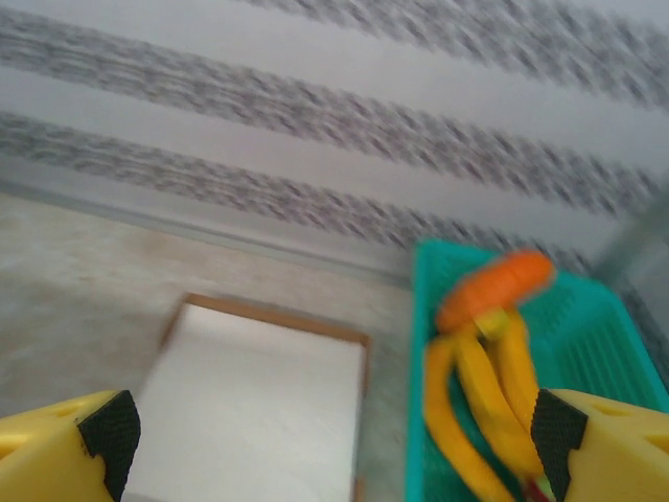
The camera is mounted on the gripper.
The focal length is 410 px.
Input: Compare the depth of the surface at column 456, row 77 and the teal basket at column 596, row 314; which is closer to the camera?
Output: The surface at column 456, row 77.
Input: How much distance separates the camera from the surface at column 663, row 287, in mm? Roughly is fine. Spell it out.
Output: Four hundred eighty-seven millimetres.
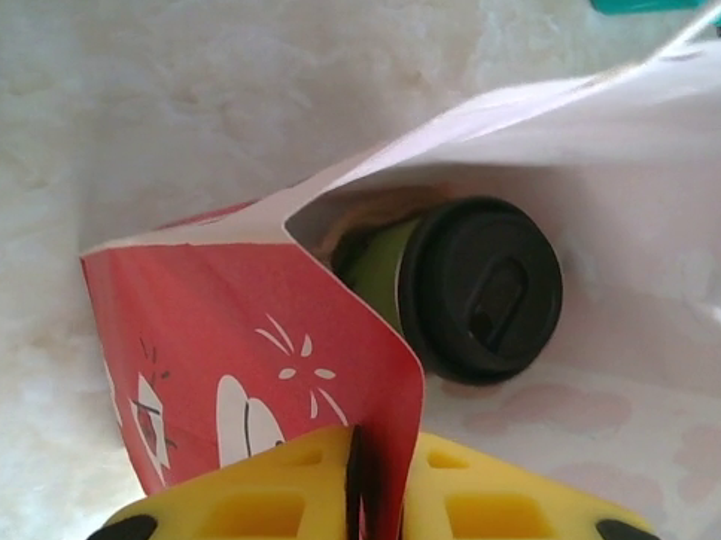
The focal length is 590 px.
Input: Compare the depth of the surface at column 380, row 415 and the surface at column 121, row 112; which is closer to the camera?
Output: The surface at column 380, row 415.
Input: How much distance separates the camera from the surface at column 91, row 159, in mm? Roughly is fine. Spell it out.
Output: Two hundred ninety-three millimetres.
